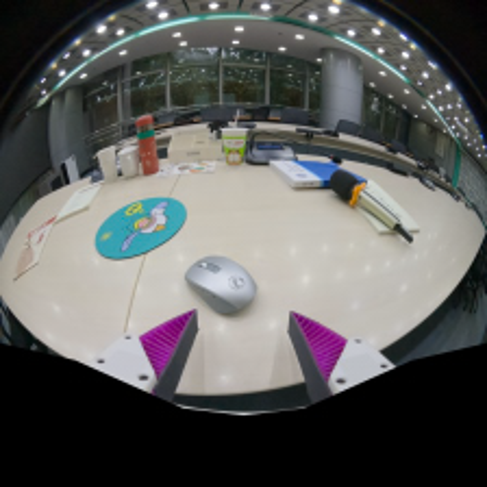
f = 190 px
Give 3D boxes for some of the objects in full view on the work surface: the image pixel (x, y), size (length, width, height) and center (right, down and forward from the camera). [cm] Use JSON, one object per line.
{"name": "silver computer mouse", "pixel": [222, 283], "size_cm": [8.5, 5.7, 3.4], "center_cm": [-2.7, 5.3, 23.3]}

